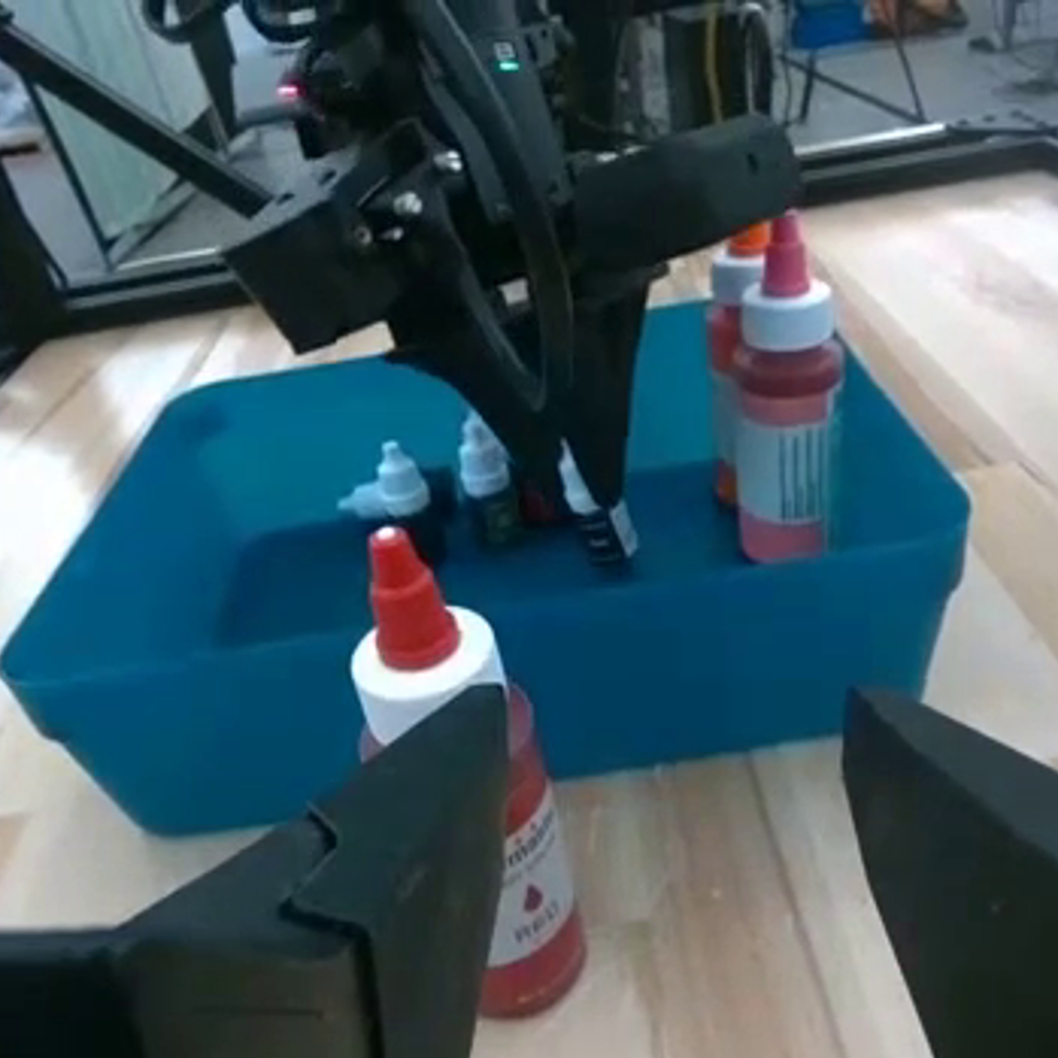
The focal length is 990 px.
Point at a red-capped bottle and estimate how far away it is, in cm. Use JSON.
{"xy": [428, 653], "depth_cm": 17.6}
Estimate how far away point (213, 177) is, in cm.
68.3
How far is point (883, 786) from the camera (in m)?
0.094
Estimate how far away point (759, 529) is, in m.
0.337
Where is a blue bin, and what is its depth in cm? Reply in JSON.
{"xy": [683, 662], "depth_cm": 25.4}
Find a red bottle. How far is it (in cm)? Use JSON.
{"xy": [792, 350], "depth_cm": 29.8}
